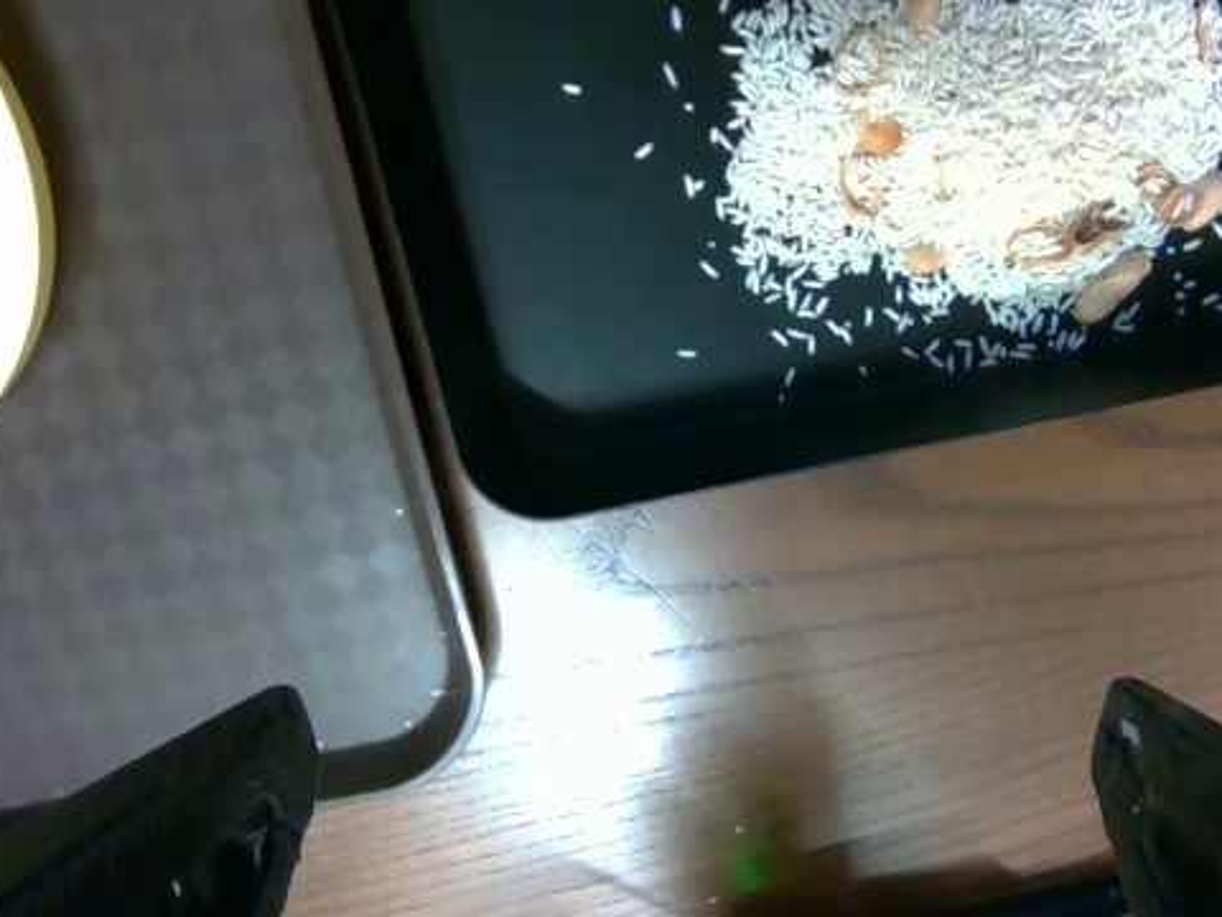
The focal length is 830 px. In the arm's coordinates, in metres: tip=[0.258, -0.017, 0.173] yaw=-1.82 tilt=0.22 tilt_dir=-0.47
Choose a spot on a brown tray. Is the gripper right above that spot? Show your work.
Brown tray: at (166, 551)
Where the gripper would land: (664, 445)
Gap right in the image ~ -0.169 m
Gap up in the image ~ -0.038 m
Image right, in the arm's axes = (cos(yaw), sin(yaw)) = (cos(-1.82), sin(-1.82)) = (-0.247, -0.969)
Image up, in the arm's axes = (-sin(yaw), cos(yaw)) = (0.969, -0.247)
Move = gap right * image right + gap up * image up = -0.169 * (-0.247, -0.969) + (-0.038) * (0.969, -0.247) = (0.005, 0.173) m
New position = tip + move = (0.258, -0.017) + (0.005, 0.173) = (0.263, 0.156) m
Length of the move = sqrt(0.005**2 + 0.173**2) = 0.173 m
Lined up (within 0.02 m)? 0.173 >= 0.02, so no
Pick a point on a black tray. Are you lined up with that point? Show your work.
Black tray: at (546, 233)
Where the gripper would land: (664, 445)
Gap right in the image ~ -0.037 m
Gap up in the image ~ 0.067 m
Image right, in the arm's axes = (cos(yaw), sin(yaw)) = (cos(-1.82), sin(-1.82)) = (-0.247, -0.969)
Image up, in the arm's axes = (-sin(yaw), cos(yaw)) = (0.969, -0.247)
Move = gap right * image right + gap up * image up = -0.037 * (-0.247, -0.969) + 0.067 * (0.969, -0.247) = (0.074, 0.019) m
New position = tip + move = (0.258, -0.017) + (0.074, 0.019) = (0.332, 0.002) m
Length of the move = sqrt(0.074**2 + 0.019**2) = 0.076 m
Lined up (within 0.02 m)? 0.076 >= 0.02, so no
